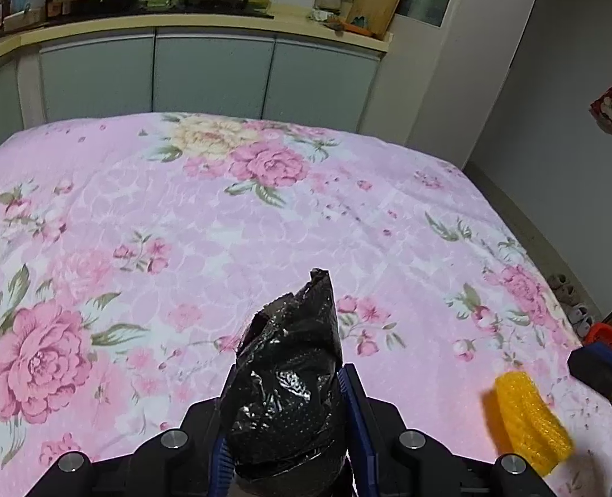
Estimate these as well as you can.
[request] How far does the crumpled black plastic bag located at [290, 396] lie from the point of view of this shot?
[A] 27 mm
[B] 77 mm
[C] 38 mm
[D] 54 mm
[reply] B
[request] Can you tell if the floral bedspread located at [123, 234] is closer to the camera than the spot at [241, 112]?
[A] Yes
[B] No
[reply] A
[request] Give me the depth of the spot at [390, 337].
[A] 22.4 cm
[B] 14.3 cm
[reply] A
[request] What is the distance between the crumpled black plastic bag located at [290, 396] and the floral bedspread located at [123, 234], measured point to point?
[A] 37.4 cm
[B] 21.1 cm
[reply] B
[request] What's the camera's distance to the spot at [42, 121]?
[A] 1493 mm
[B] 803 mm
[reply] B
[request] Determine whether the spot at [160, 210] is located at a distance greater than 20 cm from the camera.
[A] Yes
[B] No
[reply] A
